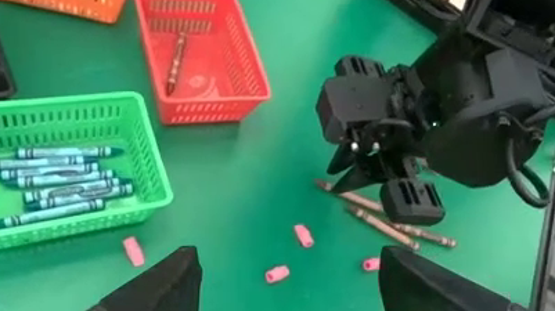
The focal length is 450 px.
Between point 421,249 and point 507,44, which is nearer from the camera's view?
point 507,44

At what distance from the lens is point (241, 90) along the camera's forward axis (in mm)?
505

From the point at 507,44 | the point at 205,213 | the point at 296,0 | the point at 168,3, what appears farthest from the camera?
the point at 296,0

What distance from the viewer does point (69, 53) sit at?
0.469m

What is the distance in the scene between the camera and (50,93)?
43.4cm

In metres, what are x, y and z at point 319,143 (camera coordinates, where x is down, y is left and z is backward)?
(-0.014, -0.048, -0.532)

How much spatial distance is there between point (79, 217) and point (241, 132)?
0.706 ft

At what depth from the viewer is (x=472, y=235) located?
54.5 cm

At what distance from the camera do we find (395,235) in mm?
497

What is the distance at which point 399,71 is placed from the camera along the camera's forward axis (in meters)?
0.407

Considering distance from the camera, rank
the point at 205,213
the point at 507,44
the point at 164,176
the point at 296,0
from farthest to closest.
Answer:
the point at 296,0 → the point at 205,213 → the point at 164,176 → the point at 507,44

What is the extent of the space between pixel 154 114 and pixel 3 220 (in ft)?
0.595

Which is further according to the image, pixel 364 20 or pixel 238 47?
pixel 364 20

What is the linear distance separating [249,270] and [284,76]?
0.259m

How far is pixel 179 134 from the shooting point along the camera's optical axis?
1.525 feet

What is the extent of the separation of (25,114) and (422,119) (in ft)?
1.069

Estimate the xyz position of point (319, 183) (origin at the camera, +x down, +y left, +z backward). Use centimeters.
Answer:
(3.1, -4.5, -49.5)

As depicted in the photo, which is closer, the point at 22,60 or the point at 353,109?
the point at 353,109

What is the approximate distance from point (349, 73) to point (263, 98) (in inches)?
3.43

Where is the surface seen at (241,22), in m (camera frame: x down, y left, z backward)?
(-0.145, 0.040, -0.502)

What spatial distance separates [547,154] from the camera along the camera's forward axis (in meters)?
0.694

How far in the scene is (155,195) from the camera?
14.78 inches

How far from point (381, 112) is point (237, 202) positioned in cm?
16.4
